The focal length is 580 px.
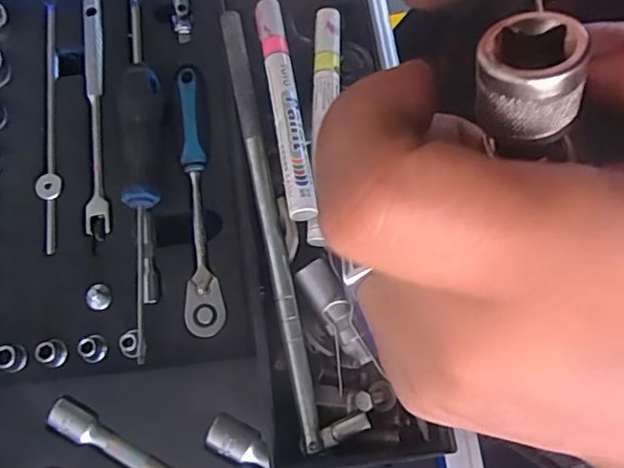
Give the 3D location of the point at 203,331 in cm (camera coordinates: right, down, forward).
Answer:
(-6.7, 6.0, 35.2)

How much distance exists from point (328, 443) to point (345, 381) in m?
0.04

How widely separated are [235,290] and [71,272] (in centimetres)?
10.8

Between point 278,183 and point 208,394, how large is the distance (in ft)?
0.43

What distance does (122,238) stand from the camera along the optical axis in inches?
14.70

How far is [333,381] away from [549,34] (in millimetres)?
246

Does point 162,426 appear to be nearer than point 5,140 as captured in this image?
Yes

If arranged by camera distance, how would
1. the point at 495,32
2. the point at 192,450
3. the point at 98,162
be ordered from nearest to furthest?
the point at 495,32 → the point at 192,450 → the point at 98,162

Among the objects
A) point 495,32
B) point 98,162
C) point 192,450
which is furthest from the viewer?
point 98,162

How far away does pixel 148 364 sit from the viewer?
34.4 cm

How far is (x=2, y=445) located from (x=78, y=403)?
5.1cm

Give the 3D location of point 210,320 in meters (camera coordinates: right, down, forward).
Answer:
(-0.063, 0.053, 0.354)

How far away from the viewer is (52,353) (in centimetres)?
34.1

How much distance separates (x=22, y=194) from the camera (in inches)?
14.90

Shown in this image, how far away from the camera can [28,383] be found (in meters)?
0.34

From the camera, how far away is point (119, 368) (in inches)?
13.59

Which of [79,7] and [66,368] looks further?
[79,7]

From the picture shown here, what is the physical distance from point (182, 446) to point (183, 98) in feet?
0.75

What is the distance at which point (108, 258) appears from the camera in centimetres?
37.0

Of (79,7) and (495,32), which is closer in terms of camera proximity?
(495,32)

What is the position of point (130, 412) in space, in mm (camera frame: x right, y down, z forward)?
(-108, 106, 338)

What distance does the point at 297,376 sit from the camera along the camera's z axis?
30.3 centimetres

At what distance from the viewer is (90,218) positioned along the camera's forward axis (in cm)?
37.7
